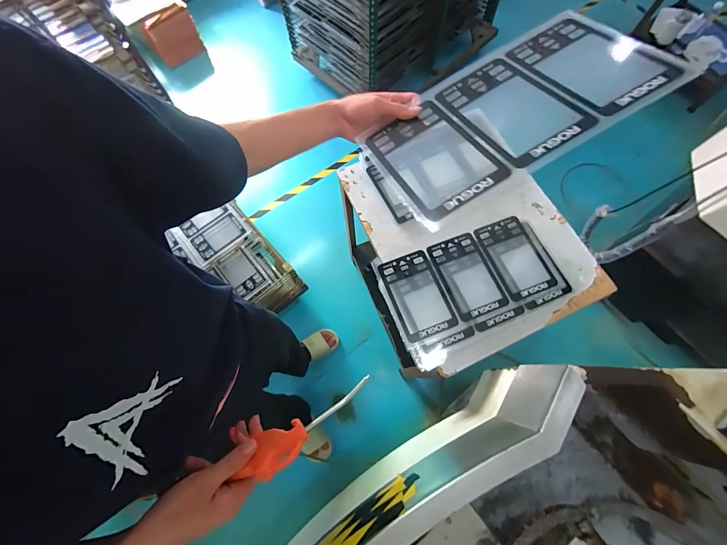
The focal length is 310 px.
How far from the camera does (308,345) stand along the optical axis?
4.254 feet

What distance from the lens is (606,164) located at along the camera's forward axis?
5.255ft

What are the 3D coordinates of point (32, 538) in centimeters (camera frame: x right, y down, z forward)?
(-32.1, 25.8, 29.6)

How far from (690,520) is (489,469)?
2.100 feet

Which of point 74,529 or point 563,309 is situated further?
point 563,309

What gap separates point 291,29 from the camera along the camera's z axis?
1739 millimetres

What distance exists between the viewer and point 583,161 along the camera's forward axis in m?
1.645

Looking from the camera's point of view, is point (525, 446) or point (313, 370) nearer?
point (525, 446)

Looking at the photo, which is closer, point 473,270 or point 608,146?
point 473,270

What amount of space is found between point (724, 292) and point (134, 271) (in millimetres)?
1567

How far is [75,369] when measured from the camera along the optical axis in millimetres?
417

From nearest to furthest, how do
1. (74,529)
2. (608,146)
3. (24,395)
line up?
1. (74,529)
2. (24,395)
3. (608,146)

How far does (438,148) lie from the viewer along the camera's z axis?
0.859m

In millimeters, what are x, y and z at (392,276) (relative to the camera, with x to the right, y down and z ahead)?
(68, 10, 707)

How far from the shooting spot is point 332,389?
138.8cm

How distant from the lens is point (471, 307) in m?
0.679

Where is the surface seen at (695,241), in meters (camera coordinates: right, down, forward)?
(0.983, -0.092, 0.905)

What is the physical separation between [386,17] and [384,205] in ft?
3.334

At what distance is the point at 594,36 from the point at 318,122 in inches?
16.22

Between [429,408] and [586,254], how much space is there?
876mm

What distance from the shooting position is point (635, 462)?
0.690 m

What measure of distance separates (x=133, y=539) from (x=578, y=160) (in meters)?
2.120

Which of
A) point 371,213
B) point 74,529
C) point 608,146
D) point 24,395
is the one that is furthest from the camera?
point 608,146
